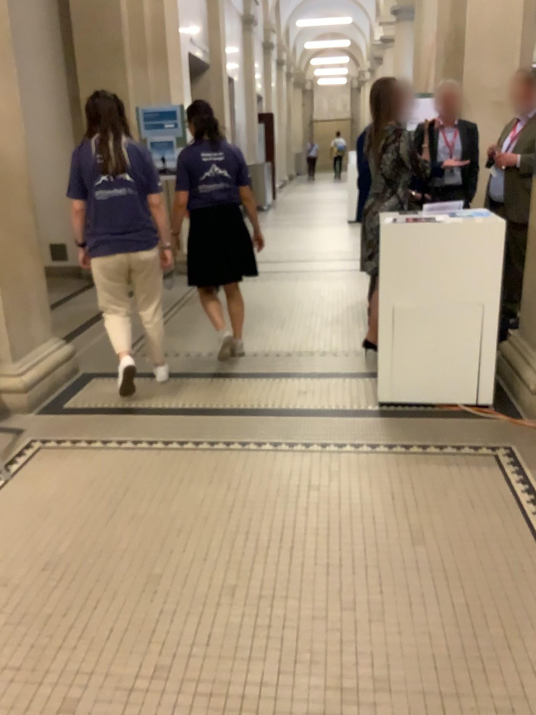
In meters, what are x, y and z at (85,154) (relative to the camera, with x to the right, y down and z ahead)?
(-0.99, -1.10, 3.38)

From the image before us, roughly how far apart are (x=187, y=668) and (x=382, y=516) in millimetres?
986

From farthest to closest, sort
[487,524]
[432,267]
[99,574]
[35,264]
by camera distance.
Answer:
[35,264] > [432,267] > [487,524] > [99,574]

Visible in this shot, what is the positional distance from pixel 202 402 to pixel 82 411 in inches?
26.5

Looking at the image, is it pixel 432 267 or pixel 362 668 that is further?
pixel 432 267

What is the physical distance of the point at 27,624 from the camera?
6.44 feet

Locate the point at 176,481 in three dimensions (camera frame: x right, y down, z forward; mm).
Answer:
(-409, 548, 2775)

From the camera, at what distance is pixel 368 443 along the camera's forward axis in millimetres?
3044

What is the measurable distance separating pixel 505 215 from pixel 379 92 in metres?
1.37

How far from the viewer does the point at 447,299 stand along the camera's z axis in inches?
128

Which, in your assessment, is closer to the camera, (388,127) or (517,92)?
(388,127)

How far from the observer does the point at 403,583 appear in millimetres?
2068

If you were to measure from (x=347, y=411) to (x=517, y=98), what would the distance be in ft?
8.80

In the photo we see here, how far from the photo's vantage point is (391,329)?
11.0 ft

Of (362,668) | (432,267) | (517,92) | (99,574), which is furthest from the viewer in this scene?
(517,92)

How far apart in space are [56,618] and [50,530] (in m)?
0.51

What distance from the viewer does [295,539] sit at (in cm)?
231

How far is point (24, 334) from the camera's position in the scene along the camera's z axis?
3.66m

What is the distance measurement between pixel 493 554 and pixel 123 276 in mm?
2481

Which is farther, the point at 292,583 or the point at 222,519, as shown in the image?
the point at 222,519

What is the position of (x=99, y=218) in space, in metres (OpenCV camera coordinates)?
(-0.93, -0.77, 3.43)

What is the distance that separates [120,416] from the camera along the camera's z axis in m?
3.44

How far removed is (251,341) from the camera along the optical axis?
181 inches
